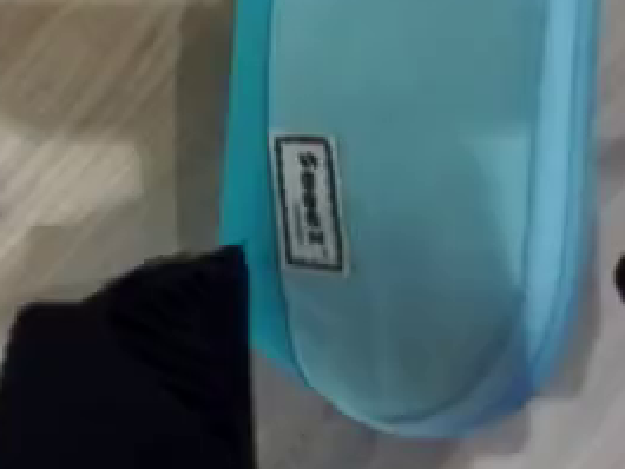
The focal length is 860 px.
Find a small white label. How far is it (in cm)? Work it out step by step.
Pixel: (307, 185)
Edges: (303, 135), (315, 269)
Size in pixels = sqrt((315 - 303)^2 + (269 - 135)^2) = 135 px
Physical size ≈ 3.2 cm
Distance = focal length * physical size / size in pixels = 860 * 3.2 / 135 = 20.4 cm
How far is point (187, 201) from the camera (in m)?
0.24
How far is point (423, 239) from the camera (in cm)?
18.3
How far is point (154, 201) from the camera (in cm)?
24.3
